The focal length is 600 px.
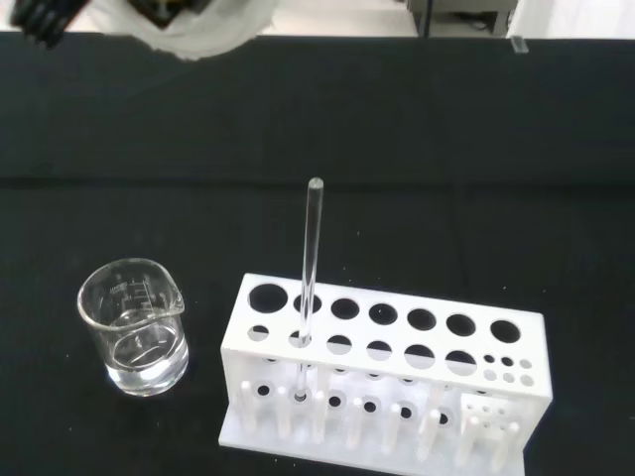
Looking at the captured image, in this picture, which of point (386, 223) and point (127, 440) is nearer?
point (127, 440)

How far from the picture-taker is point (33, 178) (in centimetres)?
66.9

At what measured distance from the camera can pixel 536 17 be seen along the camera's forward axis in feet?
5.16

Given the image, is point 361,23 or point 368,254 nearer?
point 368,254

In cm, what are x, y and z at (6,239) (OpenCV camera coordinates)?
(-31.1, 0.0, 60.7)

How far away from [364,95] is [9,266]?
0.47 meters

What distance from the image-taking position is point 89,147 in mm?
709

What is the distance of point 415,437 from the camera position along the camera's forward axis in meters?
0.47

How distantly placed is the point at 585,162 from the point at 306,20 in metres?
1.96

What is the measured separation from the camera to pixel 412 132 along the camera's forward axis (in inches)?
29.40

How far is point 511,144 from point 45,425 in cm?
57.6

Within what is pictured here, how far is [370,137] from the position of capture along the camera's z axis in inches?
29.06

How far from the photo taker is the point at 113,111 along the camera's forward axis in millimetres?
760

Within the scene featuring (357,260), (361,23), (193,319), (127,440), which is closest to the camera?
(127,440)

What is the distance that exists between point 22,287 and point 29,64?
400mm

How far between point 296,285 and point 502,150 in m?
0.38

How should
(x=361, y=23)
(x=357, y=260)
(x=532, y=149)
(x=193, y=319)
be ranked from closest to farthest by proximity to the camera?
(x=193, y=319)
(x=357, y=260)
(x=532, y=149)
(x=361, y=23)

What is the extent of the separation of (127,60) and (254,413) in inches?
22.95

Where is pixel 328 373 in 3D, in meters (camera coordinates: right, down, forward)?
(0.006, 0.096, 0.431)

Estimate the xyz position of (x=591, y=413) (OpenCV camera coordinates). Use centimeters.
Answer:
(21.9, 14.1, 49.4)

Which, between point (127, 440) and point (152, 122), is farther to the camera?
point (152, 122)

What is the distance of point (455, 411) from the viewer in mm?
483

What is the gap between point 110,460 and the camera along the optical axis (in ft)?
1.50
